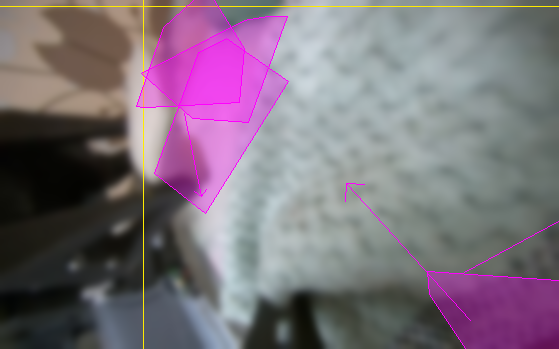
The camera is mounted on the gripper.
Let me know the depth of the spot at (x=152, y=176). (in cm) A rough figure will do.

11 cm

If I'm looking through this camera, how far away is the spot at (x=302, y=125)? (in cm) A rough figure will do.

8 cm

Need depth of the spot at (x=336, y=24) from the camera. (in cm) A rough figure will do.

6 cm

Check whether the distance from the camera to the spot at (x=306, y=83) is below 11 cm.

yes

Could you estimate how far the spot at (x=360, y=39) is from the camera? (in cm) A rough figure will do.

6 cm

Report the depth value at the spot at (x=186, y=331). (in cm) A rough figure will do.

46 cm

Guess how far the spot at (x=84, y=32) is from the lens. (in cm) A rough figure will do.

39 cm

